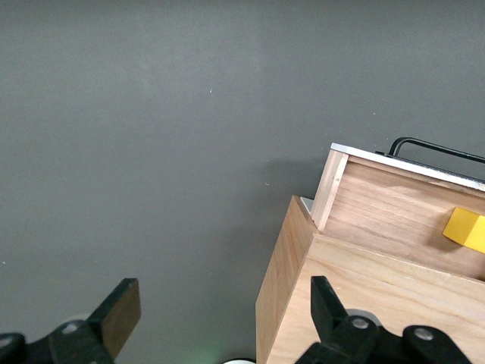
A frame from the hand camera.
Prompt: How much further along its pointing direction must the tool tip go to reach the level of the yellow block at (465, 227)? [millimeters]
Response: roughly 245 mm

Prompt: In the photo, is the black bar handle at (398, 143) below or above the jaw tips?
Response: above

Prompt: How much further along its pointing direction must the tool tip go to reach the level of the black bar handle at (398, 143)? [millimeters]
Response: roughly 256 mm

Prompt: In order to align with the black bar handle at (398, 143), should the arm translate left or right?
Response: right

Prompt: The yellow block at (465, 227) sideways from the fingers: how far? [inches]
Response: 12.6 in right

